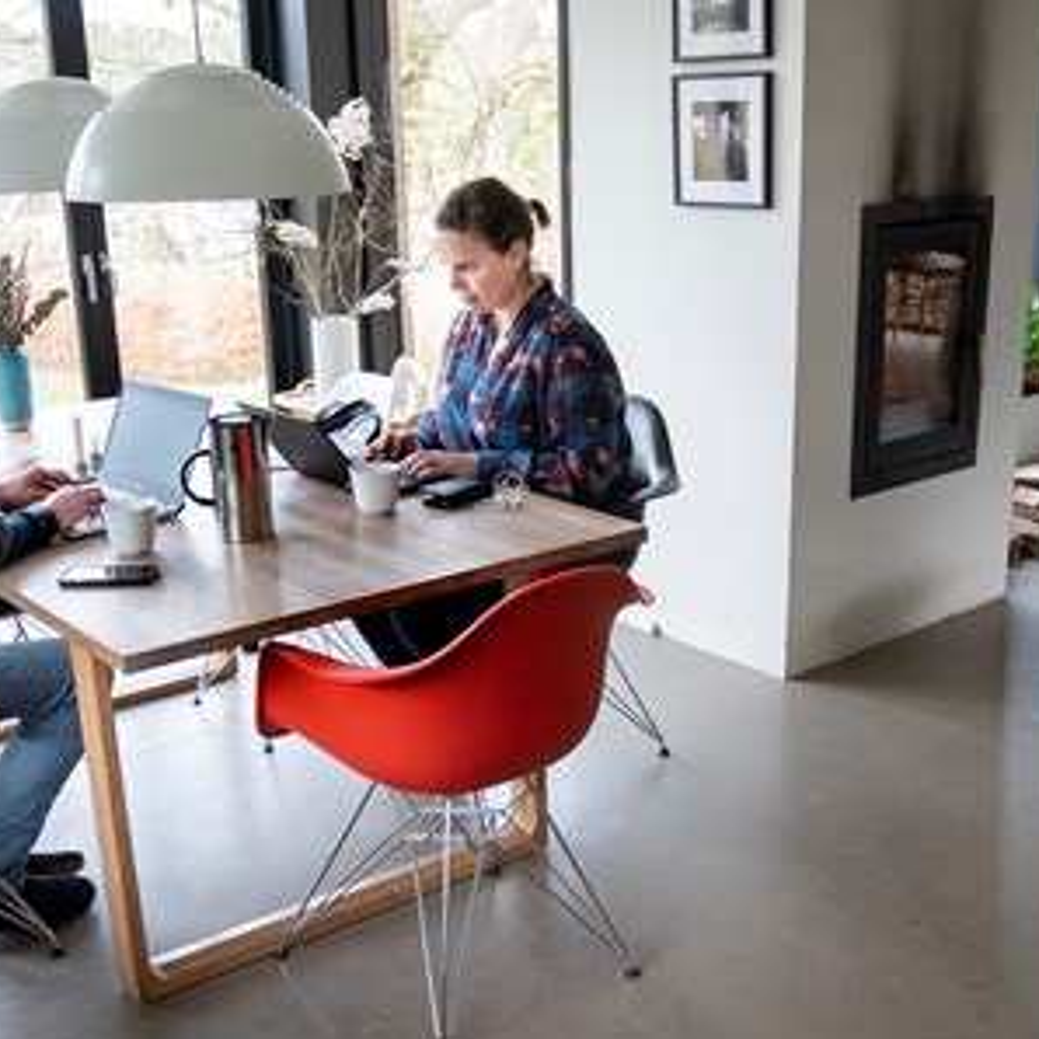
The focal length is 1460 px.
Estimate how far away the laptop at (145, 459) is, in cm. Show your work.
Opposite edges: (195, 392), (160, 521)
Actual size across the view ~ 26.0 cm
Apparent size = sqrt((195 - 160)**2 + (521 - 392)**2) = 134 px
Depth = focal length * actual size / apparent size = 1460 * 26.0 / 134 = 283.3 cm
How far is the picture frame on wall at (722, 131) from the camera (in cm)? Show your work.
Opposite edges: (722, 73), (722, 209)
Actual size across the view ~ 35.1 cm
Apparent size = 209 - 73 = 136 px
Depth = focal length * actual size / apparent size = 1460 * 35.1 / 136 = 376.8 cm
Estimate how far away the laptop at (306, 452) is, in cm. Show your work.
Opposite edges: (243, 405), (349, 487)
Actual size across the view ~ 27.8 cm
Apparent size = sqrt((349 - 243)**2 + (487 - 405)**2) = 134 px
Depth = focal length * actual size / apparent size = 1460 * 27.8 / 134 = 302.9 cm
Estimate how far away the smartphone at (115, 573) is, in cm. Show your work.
Opposite edges: (57, 578), (162, 575)
Actual size across the view ~ 17.7 cm
Apparent size = sqrt((162 - 57)**2 + (578 - 575)**2) = 105 px
Depth = focal length * actual size / apparent size = 1460 * 17.7 / 105 = 246.1 cm
